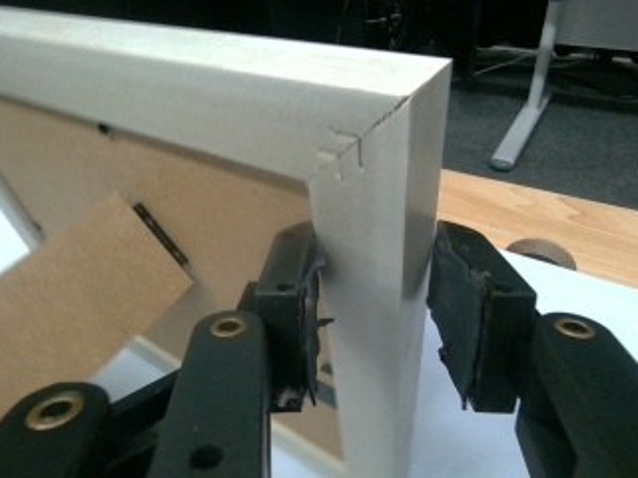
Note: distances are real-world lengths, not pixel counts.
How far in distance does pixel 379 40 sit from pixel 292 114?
176.1cm

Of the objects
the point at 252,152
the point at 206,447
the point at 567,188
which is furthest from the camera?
the point at 567,188

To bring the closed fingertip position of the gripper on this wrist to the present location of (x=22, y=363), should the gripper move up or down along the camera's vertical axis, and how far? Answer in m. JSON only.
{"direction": "down", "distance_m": 0.034}

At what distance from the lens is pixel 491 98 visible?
1.607 metres

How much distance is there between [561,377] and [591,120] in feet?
5.492

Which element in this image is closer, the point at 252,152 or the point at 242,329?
the point at 242,329

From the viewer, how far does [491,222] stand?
34.5 cm

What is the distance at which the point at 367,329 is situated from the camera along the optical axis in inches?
4.12

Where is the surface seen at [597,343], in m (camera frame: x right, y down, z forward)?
(0.042, 0.016, 0.064)

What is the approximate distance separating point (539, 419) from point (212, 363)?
0.053 meters

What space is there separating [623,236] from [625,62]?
1.689 meters

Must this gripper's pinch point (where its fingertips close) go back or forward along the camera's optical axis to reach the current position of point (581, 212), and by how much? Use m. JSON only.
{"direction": "forward", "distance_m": 0.227}

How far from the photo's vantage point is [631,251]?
304mm

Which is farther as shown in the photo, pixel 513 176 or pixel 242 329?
pixel 513 176

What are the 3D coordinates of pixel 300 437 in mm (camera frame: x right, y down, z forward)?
(-10, 100, 219)

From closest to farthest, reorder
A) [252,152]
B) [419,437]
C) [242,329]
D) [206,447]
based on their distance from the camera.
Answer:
[206,447], [242,329], [252,152], [419,437]

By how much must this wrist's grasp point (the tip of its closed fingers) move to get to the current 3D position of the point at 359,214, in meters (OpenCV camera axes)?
(-0.004, -0.014, -0.024)

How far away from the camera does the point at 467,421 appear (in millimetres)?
220

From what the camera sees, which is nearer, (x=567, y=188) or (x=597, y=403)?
(x=597, y=403)

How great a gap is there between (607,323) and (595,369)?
0.755ft

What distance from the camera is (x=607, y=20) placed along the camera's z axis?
1.232 m

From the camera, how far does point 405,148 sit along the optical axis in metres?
0.076

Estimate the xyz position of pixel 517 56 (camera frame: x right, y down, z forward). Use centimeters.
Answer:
(77.8, -71.7, 167.0)

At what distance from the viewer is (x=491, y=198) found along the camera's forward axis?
1.200 feet

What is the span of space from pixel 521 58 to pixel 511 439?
1801mm

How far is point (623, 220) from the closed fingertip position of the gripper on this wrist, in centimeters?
31.1

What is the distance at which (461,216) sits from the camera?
1.165ft
